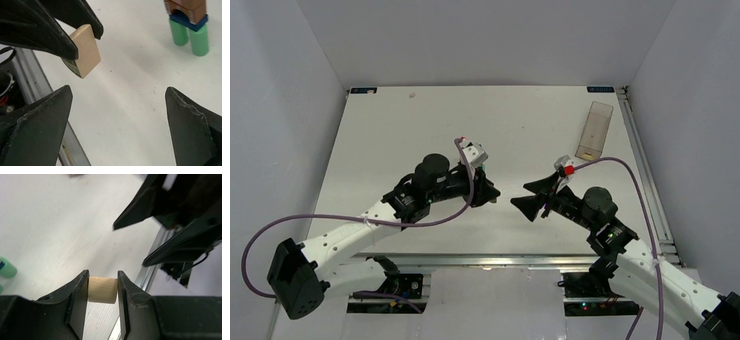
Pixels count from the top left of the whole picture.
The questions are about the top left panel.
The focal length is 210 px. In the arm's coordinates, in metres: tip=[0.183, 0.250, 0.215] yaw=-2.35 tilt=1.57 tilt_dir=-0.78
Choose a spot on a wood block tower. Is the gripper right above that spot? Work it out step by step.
Wood block tower: at (184, 1)
Going straight down, the gripper lands at: (168, 163)
Gap right in the image ≈ 0.068 m
Gap up in the image ≈ 0.180 m
Image right, in the arm's axes = (cos(yaw), sin(yaw)) = (cos(-2.35), sin(-2.35)) = (-0.703, -0.711)
Image up, in the arm's axes = (-sin(yaw), cos(yaw)) = (0.711, -0.703)
Move = gap right × image right + gap up × image up = 0.068 × (-0.703, -0.711) + 0.180 × (0.711, -0.703) = (0.080, -0.175) m
New position = tip + move = (0.183, 0.250) + (0.080, -0.175) = (0.263, 0.075) m
Distance to move = √(0.080² + (-0.175)²) = 0.192 m
Lined up (within 0.02 m)? 0.192 ≥ 0.02, so no
